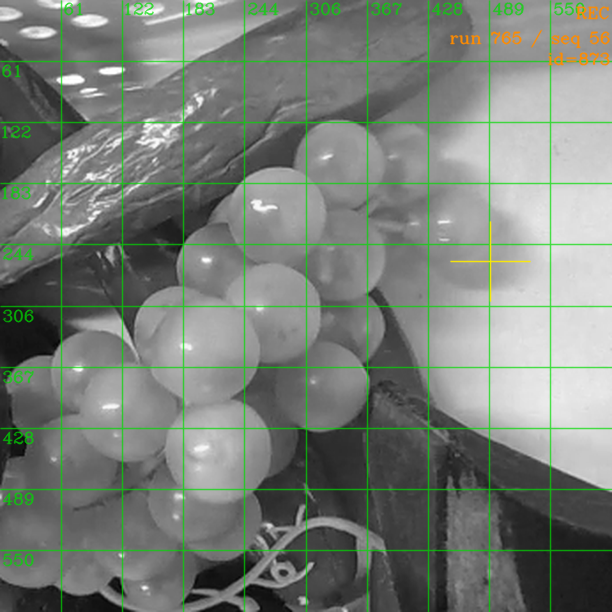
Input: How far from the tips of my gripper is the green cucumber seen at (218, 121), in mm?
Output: About 58 mm
